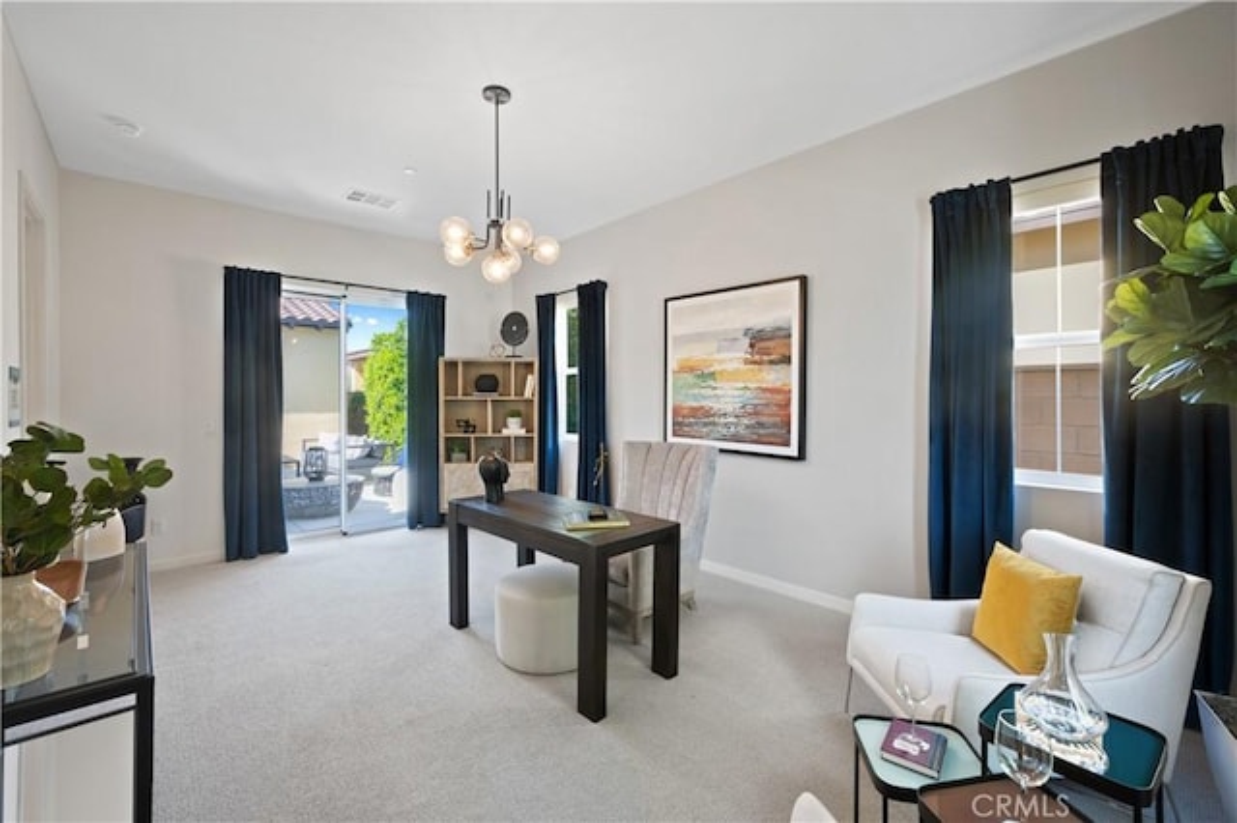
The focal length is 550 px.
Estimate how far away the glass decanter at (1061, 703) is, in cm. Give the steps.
Opposite edges: (1045, 632), (1103, 773)
Actual size ≈ 35.5 cm
Size in pixels = √((1103 − 1045)² + (773 − 632)²) = 152 px
Depth = focal length × actual size ÷ size in pixels = 550 × 35.5 ÷ 152 = 128.5 cm
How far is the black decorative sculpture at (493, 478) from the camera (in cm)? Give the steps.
Opposite edges: (488, 453), (501, 502)
Actual size ≈ 29.2 cm
Size in pixels = √((501 − 488)² + (502 − 453)²) = 51 px
Depth = focal length × actual size ÷ size in pixels = 550 × 29.2 ÷ 51 = 314.9 cm
